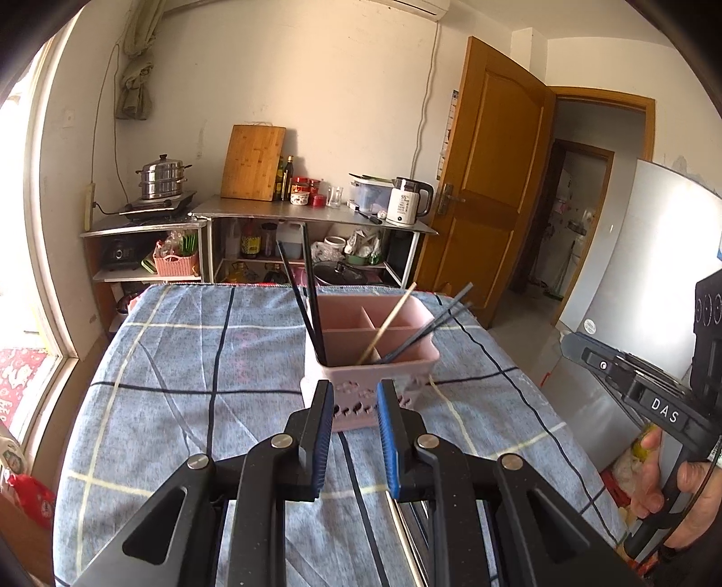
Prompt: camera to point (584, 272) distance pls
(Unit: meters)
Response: 2.069m

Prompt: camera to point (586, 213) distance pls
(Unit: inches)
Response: 104.6in

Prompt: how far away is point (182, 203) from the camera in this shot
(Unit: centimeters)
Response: 108.9cm

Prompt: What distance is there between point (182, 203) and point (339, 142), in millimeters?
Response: 935mm

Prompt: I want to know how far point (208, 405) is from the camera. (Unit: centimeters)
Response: 31.1cm

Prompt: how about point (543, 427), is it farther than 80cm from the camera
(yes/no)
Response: no

